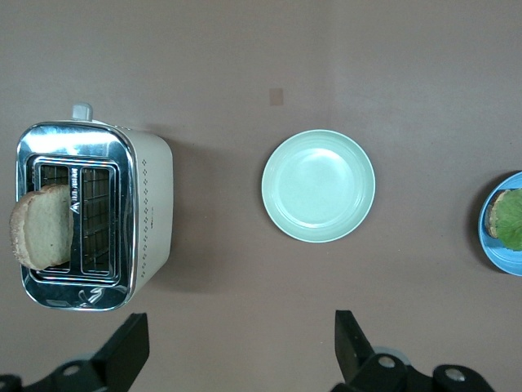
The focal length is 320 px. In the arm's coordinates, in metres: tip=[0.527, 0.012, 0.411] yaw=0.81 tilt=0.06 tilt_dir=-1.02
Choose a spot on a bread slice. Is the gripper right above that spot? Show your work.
Bread slice: at (41, 222)
Going straight down, the gripper lands at: (261, 200)
Error right in the image ~ -0.264 m
Error up in the image ~ 0.007 m (as if seen from straight overhead; perspective puts the point's pixel below the landing spot)
Image right, in the arm's axes = (cos(yaw), sin(yaw)) = (cos(0.81), sin(0.81)) = (0.689, 0.724)
Image up, in the arm's axes = (-sin(yaw), cos(yaw)) = (-0.724, 0.689)
Move = error right * image right + error up * image up = -0.264 * (0.689, 0.724) + 0.007 * (-0.724, 0.689) = (-0.187, -0.186) m
New position = tip + move = (0.527, 0.012) + (-0.187, -0.186) = (0.340, -0.174) m
Distance to move = sqrt((-0.187)**2 + (-0.186)**2) = 0.264 m
Lined up (within 0.02 m)? 0.264 >= 0.02, so no
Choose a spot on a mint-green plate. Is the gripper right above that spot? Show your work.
Mint-green plate: at (318, 184)
Going straight down, the gripper lands at: (261, 200)
Error right in the image ~ 0.103 m
Error up in the image ~ 0.030 m
Image right, in the arm's axes = (cos(yaw), sin(yaw)) = (cos(0.81), sin(0.81)) = (0.689, 0.724)
Image up, in the arm's axes = (-sin(yaw), cos(yaw)) = (-0.724, 0.689)
Move = error right * image right + error up * image up = 0.103 * (0.689, 0.724) + 0.030 * (-0.724, 0.689) = (0.049, 0.095) m
New position = tip + move = (0.527, 0.012) + (0.049, 0.095) = (0.576, 0.107) m
Distance to move = sqrt(0.049**2 + 0.095**2) = 0.107 m
Lined up (within 0.02 m)? 0.107 >= 0.02, so no
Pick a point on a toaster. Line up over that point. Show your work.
Toaster: at (117, 171)
Going straight down, the gripper lands at: (261, 200)
Error right in the image ~ -0.175 m
Error up in the image ~ 0.067 m
Image right, in the arm's axes = (cos(yaw), sin(yaw)) = (cos(0.81), sin(0.81)) = (0.689, 0.724)
Image up, in the arm's axes = (-sin(yaw), cos(yaw)) = (-0.724, 0.689)
Move = error right * image right + error up * image up = -0.175 * (0.689, 0.724) + 0.067 * (-0.724, 0.689) = (-0.169, -0.081) m
New position = tip + move = (0.527, 0.012) + (-0.169, -0.081) = (0.358, -0.069) m
Distance to move = sqrt((-0.169)**2 + (-0.081)**2) = 0.187 m
Lined up before moving (within 0.02 m)? 0.187 >= 0.02, so no
